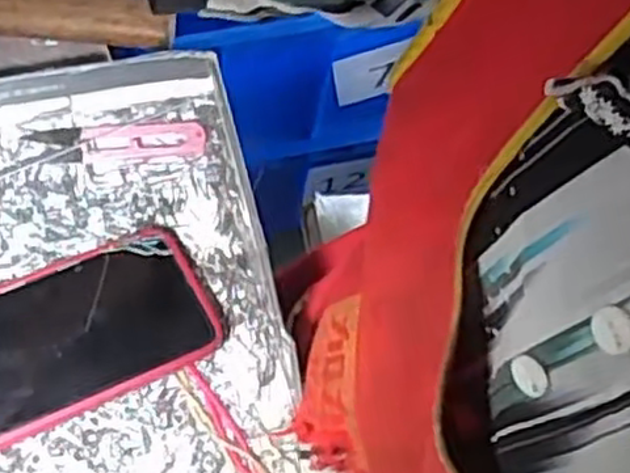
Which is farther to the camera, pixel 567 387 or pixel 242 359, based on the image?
pixel 242 359

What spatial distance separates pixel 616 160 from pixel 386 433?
0.164 meters

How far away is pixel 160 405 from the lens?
0.422 metres

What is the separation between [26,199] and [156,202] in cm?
7.1

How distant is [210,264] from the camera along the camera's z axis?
0.462 metres

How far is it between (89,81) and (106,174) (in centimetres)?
5.4

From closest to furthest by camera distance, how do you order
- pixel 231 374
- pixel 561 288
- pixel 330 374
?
pixel 561 288 → pixel 330 374 → pixel 231 374

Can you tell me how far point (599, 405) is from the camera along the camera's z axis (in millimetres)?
244

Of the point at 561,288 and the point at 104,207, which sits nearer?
the point at 561,288

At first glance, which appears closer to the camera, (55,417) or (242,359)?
(55,417)

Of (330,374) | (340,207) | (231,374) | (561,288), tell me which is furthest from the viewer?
(340,207)

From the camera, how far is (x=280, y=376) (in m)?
0.436

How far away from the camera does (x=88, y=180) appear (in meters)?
0.471

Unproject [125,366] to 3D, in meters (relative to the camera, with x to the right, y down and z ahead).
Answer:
(-0.091, 0.062, 0.409)

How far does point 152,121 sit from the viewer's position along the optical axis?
1.615ft

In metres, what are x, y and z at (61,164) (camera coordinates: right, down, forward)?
(-0.141, -0.040, 0.472)

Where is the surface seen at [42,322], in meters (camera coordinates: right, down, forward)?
(-0.133, 0.042, 0.412)

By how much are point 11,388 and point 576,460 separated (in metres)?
0.258

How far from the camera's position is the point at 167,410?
42.1cm

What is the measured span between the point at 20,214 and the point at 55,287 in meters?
0.056

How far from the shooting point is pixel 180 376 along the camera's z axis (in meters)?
0.424

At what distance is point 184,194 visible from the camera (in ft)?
1.564

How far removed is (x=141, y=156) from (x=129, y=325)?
0.350 feet
